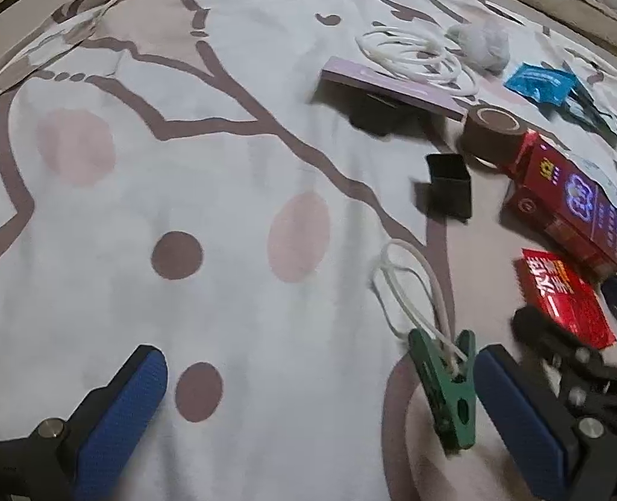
<question>From this vantage point, how far off is the surface at (540, 304)?
A. 16.5 centimeters
B. 9.4 centimeters</question>
<answer>A. 16.5 centimeters</answer>
<question>What distance separates the surface at (513, 201) from the camera?
A. 64.6 centimeters
B. 19.2 centimeters
C. 43.1 centimeters
D. 28.8 centimeters</question>
<answer>B. 19.2 centimeters</answer>
<question>What is the distance between the camera and the surface at (429, 41)?
A. 16.2 centimeters
B. 8.4 centimeters
C. 4.4 centimeters
D. 31.0 centimeters</question>
<answer>D. 31.0 centimeters</answer>
<question>Tell me how far into the scene the surface at (32, 62) sits, measured from the camera.
A. 18.2 centimeters
B. 7.8 centimeters
C. 11.9 centimeters</question>
<answer>A. 18.2 centimeters</answer>
